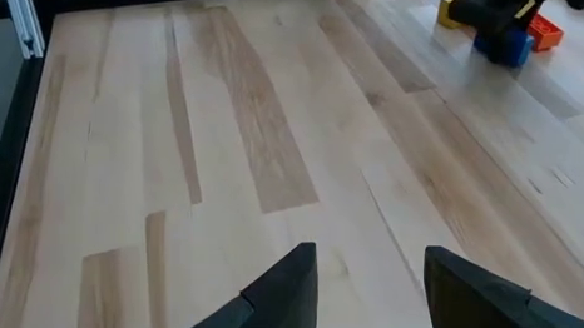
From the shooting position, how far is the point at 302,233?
306mm

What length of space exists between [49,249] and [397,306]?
25.1 centimetres

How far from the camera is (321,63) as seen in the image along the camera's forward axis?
1.554 feet

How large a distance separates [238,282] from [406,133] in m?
0.210

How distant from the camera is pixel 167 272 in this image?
0.288m

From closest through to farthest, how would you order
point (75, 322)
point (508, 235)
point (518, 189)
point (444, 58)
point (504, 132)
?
point (75, 322) < point (508, 235) < point (518, 189) < point (504, 132) < point (444, 58)

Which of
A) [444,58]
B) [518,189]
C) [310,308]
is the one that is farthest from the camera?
[444,58]

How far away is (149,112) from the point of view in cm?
42.0

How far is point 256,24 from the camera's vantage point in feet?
1.783

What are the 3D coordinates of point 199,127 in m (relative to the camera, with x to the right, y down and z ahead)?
(-0.086, -0.034, 0.400)

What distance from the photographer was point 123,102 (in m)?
0.433

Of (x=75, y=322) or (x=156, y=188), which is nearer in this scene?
(x=75, y=322)

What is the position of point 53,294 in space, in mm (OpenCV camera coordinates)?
(-157, 87, 281)

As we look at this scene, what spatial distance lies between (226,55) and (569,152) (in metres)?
0.377

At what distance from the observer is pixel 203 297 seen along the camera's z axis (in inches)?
10.75

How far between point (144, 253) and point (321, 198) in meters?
0.137

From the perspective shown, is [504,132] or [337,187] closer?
[337,187]

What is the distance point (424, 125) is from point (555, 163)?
0.124m

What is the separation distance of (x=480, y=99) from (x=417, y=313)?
26.0 cm

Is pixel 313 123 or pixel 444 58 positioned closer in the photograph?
pixel 313 123

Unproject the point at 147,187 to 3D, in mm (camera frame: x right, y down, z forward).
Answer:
(-117, 20, 347)

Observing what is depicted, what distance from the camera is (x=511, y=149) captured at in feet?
1.180

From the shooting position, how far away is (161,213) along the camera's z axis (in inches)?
12.85
